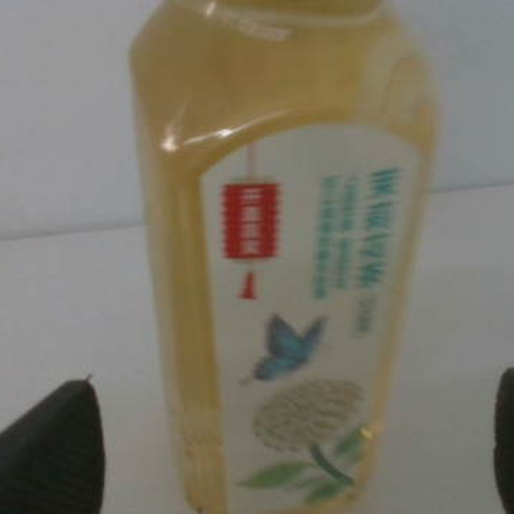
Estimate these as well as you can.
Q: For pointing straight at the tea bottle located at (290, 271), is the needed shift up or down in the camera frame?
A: up
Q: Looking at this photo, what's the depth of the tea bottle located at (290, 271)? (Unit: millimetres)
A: 133
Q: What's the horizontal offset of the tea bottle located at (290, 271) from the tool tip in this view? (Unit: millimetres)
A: left by 2
